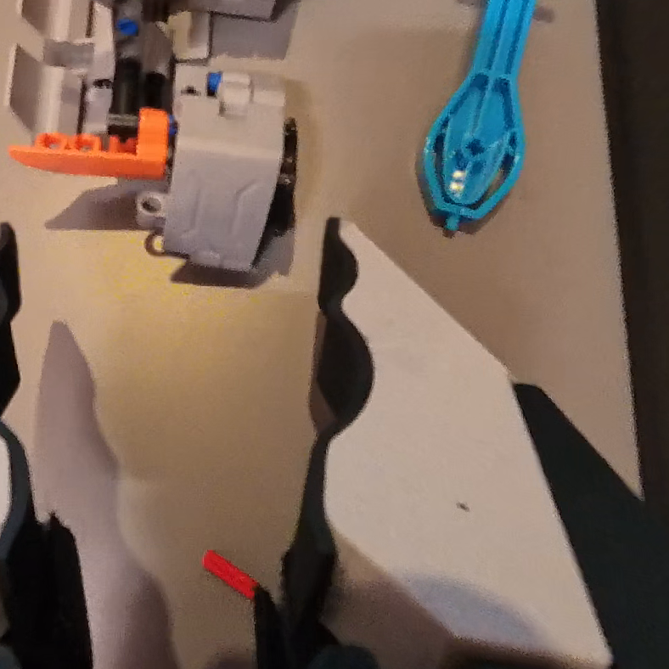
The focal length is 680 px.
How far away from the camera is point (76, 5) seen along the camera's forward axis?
0.170 metres

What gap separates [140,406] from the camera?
0.178 metres

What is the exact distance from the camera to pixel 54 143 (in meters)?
0.154

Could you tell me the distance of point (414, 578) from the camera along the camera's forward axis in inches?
2.82

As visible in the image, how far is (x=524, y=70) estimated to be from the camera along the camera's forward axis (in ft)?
0.698

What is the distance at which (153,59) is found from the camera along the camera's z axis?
0.173m

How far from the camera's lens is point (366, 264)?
0.119m

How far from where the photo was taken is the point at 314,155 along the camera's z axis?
0.198m
